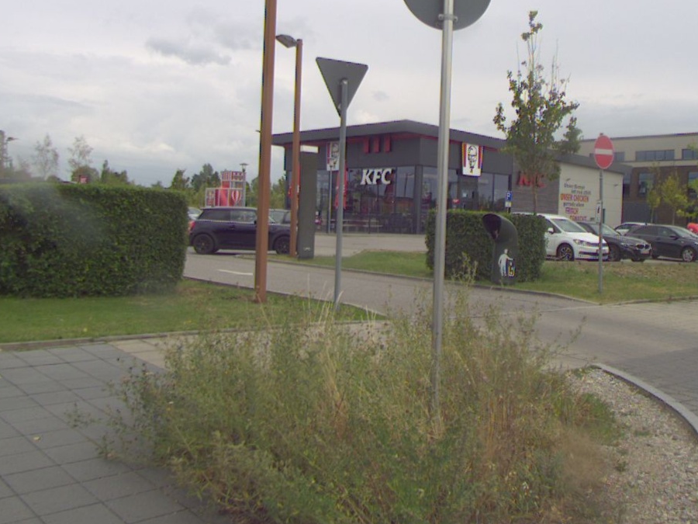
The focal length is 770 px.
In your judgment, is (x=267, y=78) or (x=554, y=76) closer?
(x=267, y=78)

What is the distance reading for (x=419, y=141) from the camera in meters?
46.0

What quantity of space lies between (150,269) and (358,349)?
4.68 m

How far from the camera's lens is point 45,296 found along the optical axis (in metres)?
10.3

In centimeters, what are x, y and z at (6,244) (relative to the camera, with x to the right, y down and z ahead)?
(-452, -22, 1016)

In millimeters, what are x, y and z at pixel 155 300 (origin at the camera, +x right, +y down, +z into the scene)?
(-2603, 495, 10394)

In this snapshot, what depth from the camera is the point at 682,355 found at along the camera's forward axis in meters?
8.44

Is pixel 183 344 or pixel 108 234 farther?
pixel 108 234

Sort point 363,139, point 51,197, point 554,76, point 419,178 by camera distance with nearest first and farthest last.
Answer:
point 51,197
point 554,76
point 419,178
point 363,139

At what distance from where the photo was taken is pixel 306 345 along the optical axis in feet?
25.5

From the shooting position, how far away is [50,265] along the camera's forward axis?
34.0 feet

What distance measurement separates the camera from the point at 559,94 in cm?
1757

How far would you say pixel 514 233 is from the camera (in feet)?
49.6

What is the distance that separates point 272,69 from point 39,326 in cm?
517

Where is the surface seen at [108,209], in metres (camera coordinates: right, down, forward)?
(-3.32, -0.70, 10.61)

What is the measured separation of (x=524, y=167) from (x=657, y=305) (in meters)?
5.56

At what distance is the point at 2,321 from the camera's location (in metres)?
8.15

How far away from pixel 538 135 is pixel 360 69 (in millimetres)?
8391

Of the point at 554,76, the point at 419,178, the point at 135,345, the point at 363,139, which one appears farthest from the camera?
the point at 363,139

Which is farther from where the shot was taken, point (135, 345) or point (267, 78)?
point (267, 78)

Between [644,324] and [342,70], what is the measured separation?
17.5 feet

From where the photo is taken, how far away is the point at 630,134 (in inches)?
2989

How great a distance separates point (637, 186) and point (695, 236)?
142 feet
